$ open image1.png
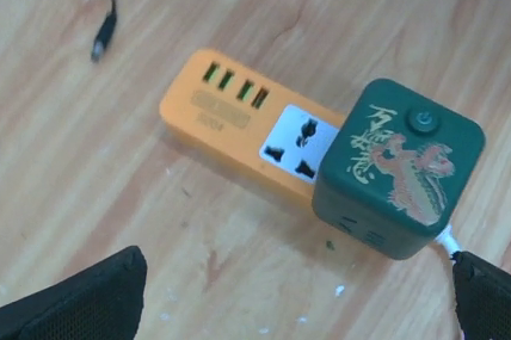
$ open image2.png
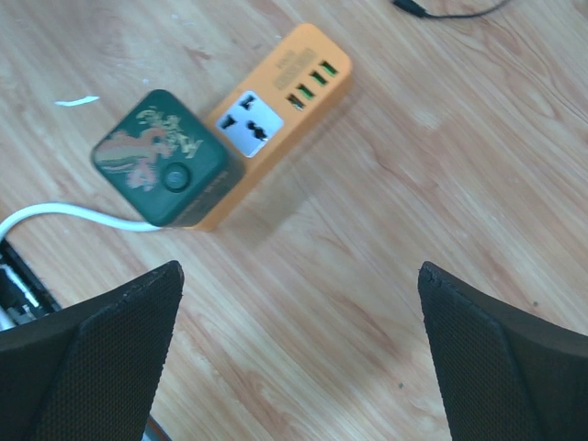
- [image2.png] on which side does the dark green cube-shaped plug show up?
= left
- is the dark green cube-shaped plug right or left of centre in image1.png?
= right
